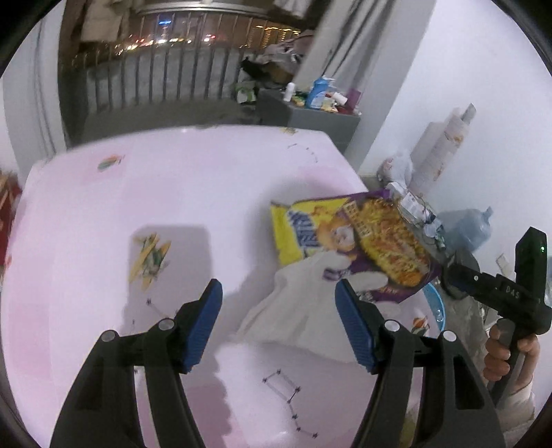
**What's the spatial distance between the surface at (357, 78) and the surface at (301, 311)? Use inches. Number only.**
61.6

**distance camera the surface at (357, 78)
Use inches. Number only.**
43.4

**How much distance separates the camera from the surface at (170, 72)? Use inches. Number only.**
57.5

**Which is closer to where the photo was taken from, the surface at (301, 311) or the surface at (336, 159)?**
surface at (301, 311)

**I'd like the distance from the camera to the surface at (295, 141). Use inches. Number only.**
17.1

